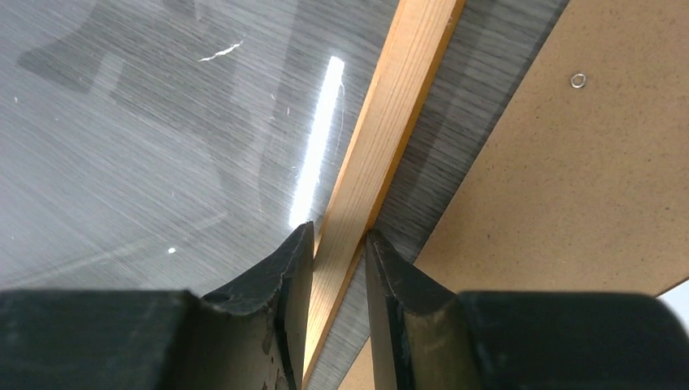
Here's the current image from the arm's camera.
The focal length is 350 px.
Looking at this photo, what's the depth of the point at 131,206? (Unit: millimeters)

203mm

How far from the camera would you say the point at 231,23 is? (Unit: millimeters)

152mm

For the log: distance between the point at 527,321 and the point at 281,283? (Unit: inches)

2.5in

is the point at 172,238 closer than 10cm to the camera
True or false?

false

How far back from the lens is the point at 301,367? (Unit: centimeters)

10.6cm

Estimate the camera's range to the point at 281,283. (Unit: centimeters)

8.7cm

